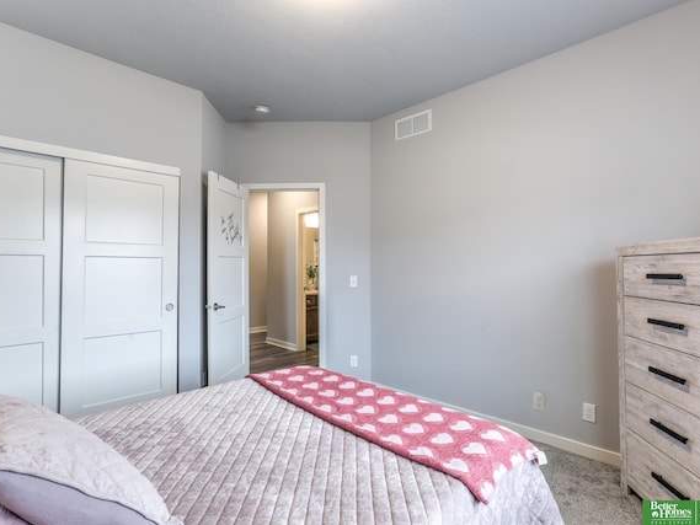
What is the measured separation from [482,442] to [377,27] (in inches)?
89.5

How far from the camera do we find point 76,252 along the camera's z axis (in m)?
2.46

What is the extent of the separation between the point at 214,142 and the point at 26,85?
134cm

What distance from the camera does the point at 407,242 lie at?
3.47 m

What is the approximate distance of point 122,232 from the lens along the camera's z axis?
2.66 m

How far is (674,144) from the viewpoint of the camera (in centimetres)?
214

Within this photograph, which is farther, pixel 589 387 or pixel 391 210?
pixel 391 210

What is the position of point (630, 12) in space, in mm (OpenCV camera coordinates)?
(1593, -1419, 2178)

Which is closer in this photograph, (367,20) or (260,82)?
(367,20)

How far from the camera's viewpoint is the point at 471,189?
9.95 ft

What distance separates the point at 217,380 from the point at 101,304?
1043mm

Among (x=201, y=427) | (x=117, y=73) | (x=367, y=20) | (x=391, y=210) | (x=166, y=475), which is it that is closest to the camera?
(x=166, y=475)

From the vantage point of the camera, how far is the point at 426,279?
10.9ft

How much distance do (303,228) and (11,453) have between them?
492 cm

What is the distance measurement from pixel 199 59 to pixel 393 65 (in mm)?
1359

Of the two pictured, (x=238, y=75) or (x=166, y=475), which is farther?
(x=238, y=75)

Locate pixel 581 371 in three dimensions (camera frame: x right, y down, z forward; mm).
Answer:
(1492, 707, 2469)

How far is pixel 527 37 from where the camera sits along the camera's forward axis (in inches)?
94.6

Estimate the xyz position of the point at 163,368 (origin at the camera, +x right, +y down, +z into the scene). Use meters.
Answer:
(-1.41, 0.80, 2.83)

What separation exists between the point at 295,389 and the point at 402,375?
188cm

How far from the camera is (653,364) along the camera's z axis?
180 cm

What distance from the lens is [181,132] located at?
9.89 feet

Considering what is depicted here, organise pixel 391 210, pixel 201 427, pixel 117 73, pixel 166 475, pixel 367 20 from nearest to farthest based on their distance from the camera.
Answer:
pixel 166 475, pixel 201 427, pixel 367 20, pixel 117 73, pixel 391 210
